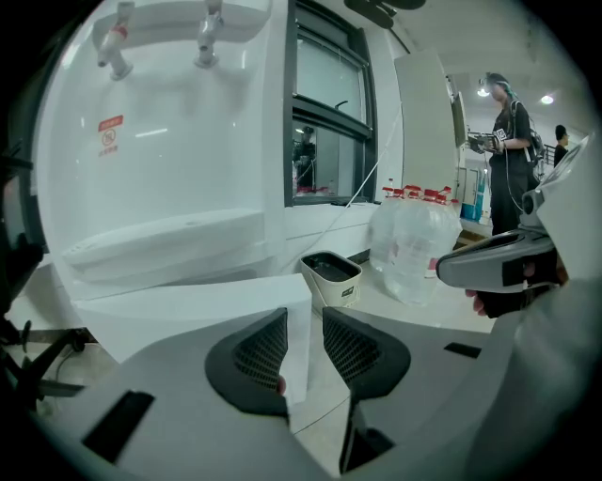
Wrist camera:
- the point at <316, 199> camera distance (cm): 93.4
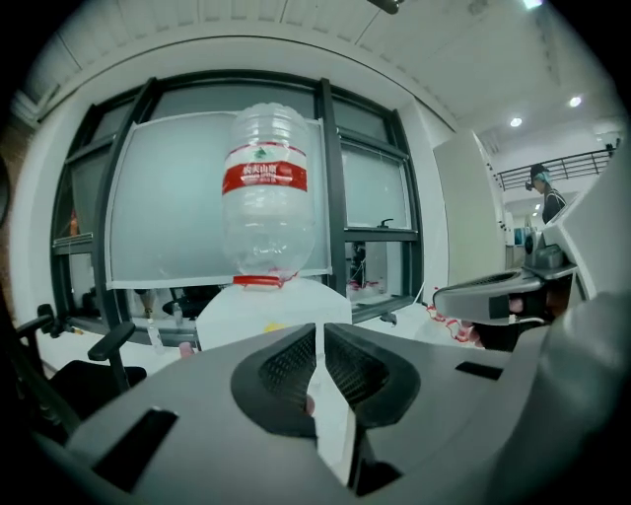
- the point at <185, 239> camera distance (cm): 70.8
